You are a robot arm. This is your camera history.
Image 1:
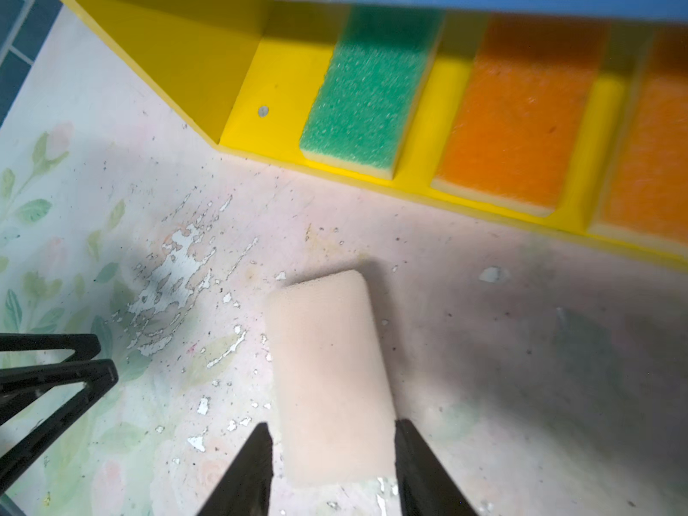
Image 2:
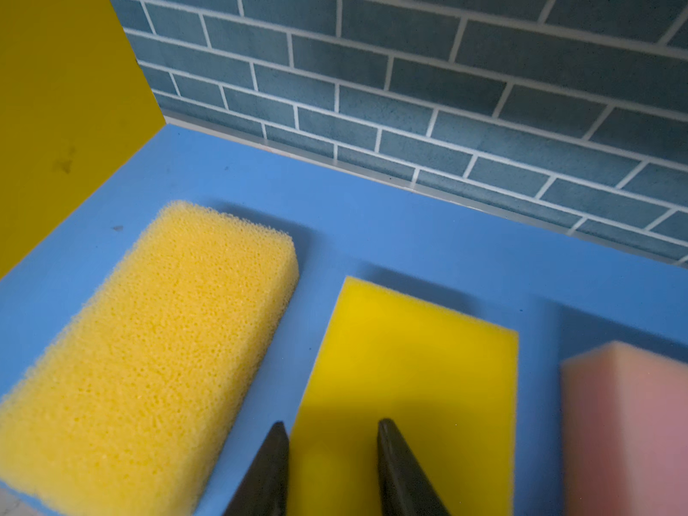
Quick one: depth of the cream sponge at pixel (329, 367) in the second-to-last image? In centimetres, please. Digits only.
18.0
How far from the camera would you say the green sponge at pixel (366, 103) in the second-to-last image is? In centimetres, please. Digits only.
20.7
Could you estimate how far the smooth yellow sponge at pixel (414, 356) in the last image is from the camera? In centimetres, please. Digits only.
10.4
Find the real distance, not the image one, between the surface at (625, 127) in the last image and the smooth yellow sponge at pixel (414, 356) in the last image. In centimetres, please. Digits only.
35.6
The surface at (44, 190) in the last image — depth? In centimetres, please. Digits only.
15.3
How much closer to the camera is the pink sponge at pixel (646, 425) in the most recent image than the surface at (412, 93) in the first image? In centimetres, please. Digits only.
10.0
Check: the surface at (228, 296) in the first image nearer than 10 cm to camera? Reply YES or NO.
NO.
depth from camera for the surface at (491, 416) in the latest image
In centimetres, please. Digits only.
9.6
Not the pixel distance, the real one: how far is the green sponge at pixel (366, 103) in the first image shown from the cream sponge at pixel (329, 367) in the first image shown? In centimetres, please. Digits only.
16.8
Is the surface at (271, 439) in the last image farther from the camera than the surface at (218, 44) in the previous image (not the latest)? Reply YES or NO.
NO.
